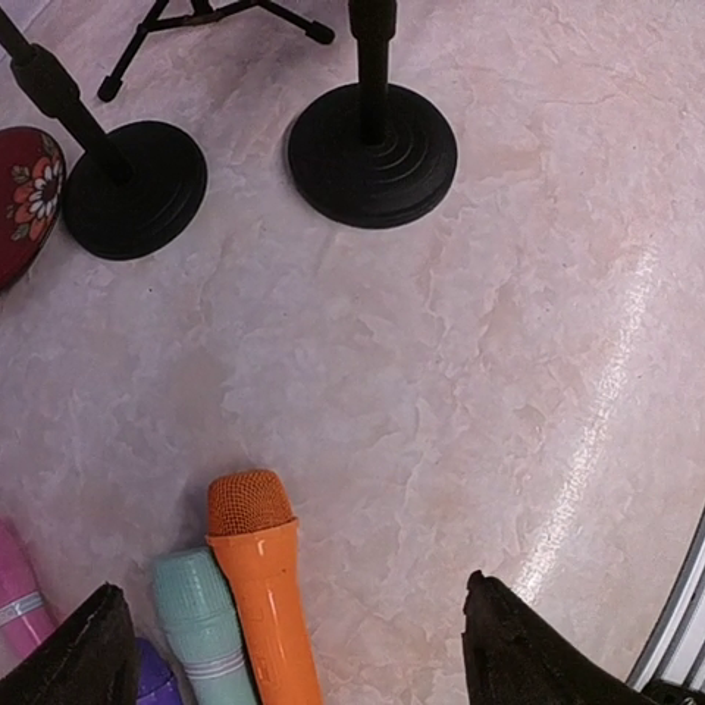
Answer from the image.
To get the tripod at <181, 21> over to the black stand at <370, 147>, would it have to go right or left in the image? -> Right
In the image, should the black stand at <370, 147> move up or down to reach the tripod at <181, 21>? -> Up
